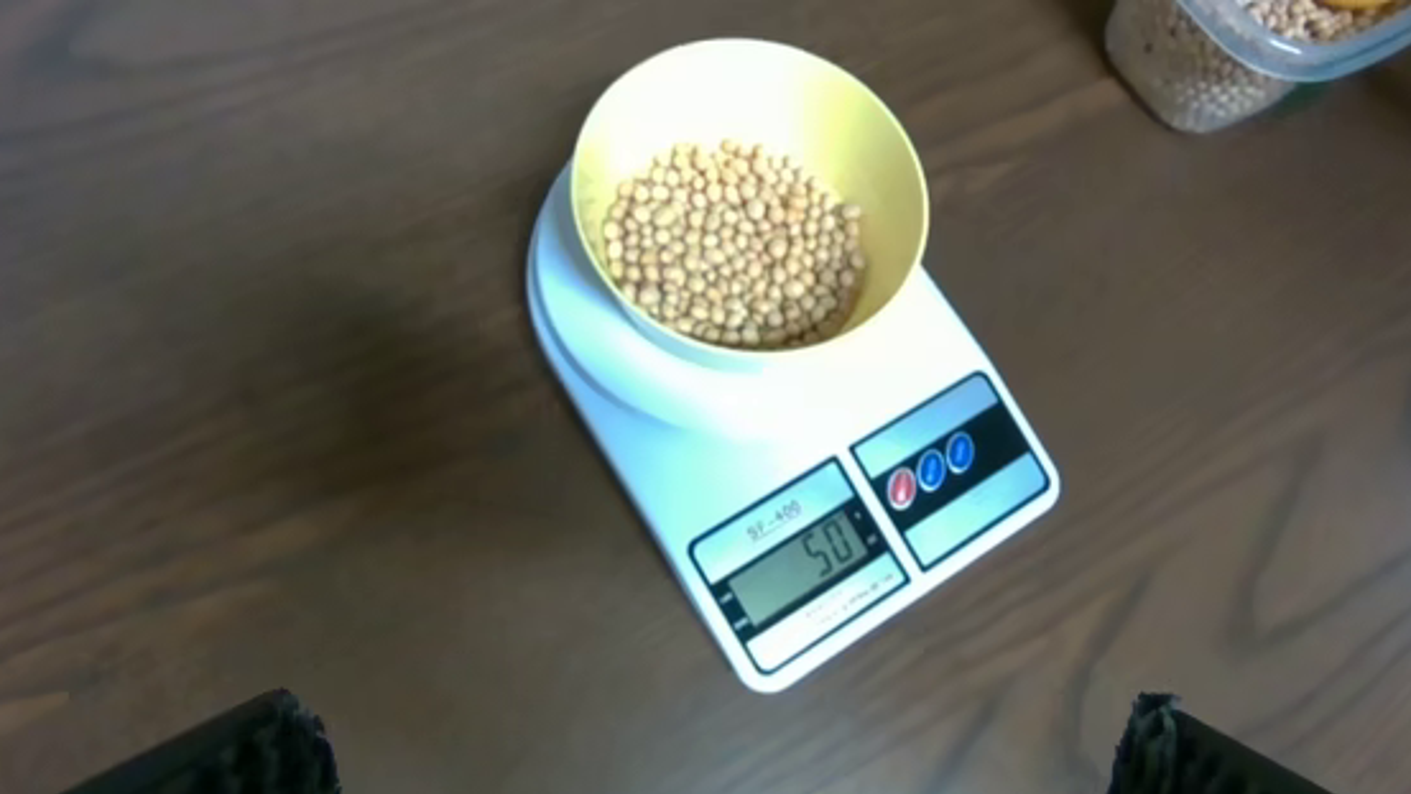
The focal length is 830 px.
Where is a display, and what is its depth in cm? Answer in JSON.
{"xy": [815, 557], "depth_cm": 30.6}
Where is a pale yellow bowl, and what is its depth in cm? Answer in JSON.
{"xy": [718, 90], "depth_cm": 30.1}
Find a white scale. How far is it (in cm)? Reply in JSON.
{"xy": [833, 476], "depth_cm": 31.3}
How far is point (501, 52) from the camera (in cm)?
37.5
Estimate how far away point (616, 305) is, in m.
0.29
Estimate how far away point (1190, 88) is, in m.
0.38
